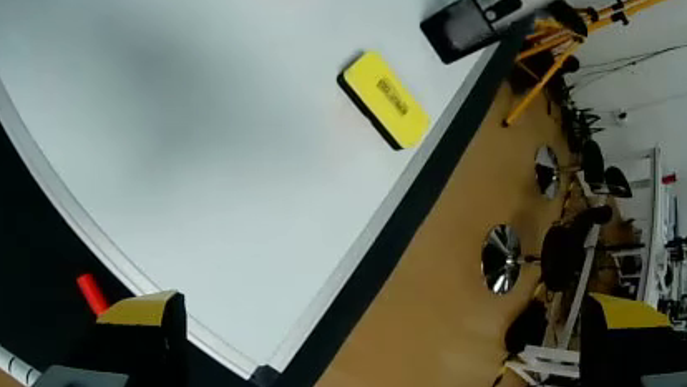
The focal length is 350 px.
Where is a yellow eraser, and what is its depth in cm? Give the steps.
Position in the image: (369, 82)
Edge pixels: (354, 63), (419, 140)
Apparent size = sqrt((419 - 354)^2 + (140 - 63)^2) = 101 px
Real size ≈ 11.1 cm
Distance from the camera = focal length * real size / apparent size = 350 * 11.1 / 101 = 38.5 cm
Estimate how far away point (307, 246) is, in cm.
30.9
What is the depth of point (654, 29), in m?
1.85
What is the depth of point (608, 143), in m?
2.74
